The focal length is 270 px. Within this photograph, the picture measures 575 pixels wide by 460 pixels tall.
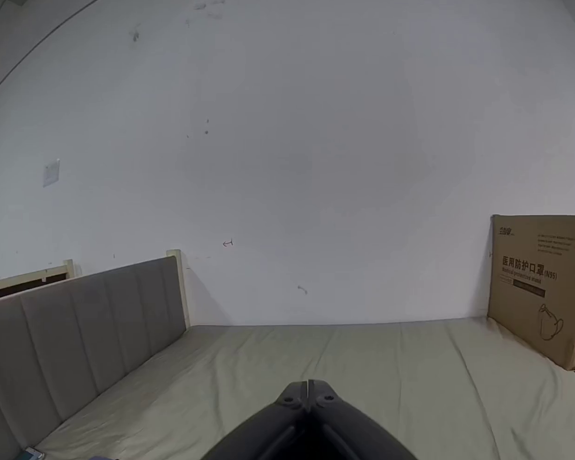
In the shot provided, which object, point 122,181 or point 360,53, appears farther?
point 122,181

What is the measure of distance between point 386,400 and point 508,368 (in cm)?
44.1

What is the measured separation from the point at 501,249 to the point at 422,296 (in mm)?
448

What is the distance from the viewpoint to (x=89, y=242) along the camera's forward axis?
1.345 metres

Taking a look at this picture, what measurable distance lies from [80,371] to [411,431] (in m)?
0.872

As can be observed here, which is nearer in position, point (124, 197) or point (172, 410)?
point (172, 410)

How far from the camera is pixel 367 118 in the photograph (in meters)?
1.107

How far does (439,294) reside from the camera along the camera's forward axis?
3.500 feet

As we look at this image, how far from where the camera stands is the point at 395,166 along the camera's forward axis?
109.5 cm

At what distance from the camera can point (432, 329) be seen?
3.091 feet

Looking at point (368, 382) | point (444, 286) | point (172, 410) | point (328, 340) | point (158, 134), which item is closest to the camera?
point (172, 410)

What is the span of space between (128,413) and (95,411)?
111mm

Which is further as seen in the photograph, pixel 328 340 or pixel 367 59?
pixel 367 59

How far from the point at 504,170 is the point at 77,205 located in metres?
2.392

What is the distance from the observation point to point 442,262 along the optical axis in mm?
1066

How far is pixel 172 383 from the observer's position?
668 mm

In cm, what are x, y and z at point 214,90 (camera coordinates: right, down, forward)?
(-36.6, -71.3, 121.1)

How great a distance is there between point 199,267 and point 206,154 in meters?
0.542

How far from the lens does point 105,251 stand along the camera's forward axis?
1.324 m

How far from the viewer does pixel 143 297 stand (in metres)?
0.898

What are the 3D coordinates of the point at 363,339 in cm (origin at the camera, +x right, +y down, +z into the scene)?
(28.9, 41.4, 92.1)

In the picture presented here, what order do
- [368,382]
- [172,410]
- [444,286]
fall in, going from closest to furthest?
[172,410]
[368,382]
[444,286]

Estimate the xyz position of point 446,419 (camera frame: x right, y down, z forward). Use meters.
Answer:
(0.360, 0.415, 0.417)
